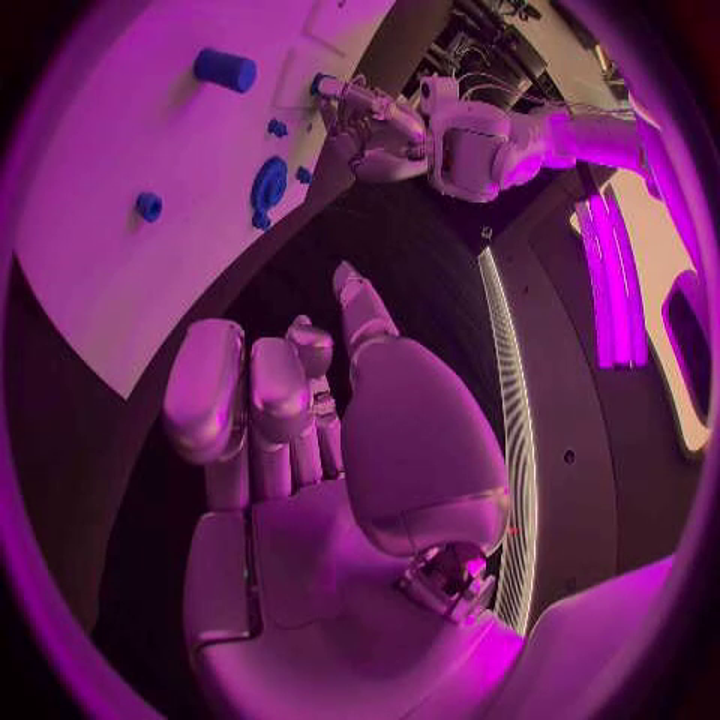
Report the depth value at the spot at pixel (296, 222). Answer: About 0.399 meters
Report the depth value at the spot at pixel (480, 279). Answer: About 2.059 meters
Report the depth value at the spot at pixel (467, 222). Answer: About 2.208 meters
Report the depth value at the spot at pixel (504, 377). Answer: About 1.335 meters
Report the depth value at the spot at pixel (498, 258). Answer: About 2.011 meters
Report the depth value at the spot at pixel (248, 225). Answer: About 0.221 meters
